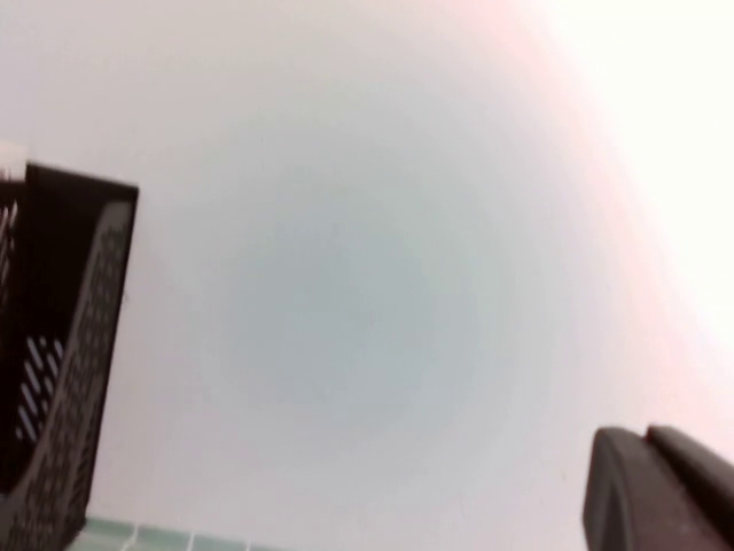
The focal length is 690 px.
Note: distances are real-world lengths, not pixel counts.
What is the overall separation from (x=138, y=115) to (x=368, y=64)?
6.37 inches

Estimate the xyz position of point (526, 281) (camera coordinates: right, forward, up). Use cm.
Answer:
(12.1, 49.7, 0.1)

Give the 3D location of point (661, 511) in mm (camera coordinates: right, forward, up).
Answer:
(37, 86, -28)

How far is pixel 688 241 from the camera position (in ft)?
1.624

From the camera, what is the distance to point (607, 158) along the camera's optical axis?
48.5 centimetres

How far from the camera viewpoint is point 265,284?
1.632 feet

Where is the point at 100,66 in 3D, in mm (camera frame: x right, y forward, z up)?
(-174, 472, 147)

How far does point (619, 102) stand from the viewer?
18.80 inches

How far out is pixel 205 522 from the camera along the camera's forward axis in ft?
1.697

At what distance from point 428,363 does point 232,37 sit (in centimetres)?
26.5

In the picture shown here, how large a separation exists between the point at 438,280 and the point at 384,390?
0.090 m

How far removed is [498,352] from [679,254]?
5.72 inches

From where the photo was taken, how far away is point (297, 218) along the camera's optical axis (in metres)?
0.491

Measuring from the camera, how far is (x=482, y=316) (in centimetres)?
50.0

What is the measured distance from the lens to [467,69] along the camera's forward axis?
18.64 inches

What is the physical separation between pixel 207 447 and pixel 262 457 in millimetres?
41

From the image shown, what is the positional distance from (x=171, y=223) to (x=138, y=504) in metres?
0.210

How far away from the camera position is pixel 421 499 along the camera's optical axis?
51.9cm
